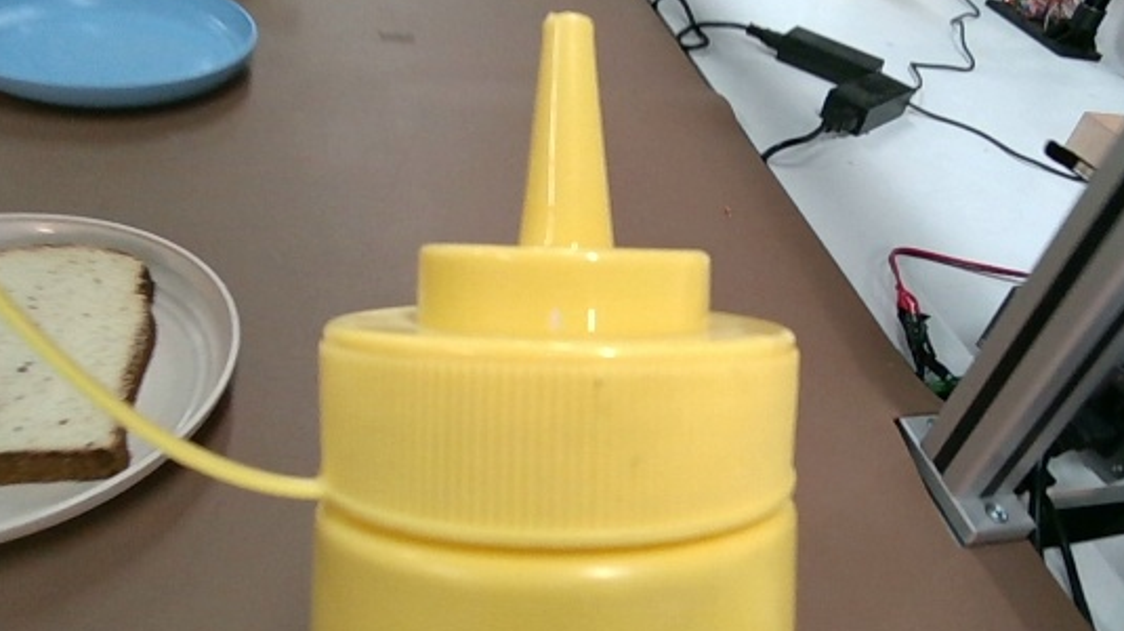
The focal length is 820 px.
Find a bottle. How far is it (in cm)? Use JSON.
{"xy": [553, 571], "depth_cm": 7.9}
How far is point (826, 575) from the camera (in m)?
0.372
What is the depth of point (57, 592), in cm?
29.1
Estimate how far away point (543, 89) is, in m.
0.102
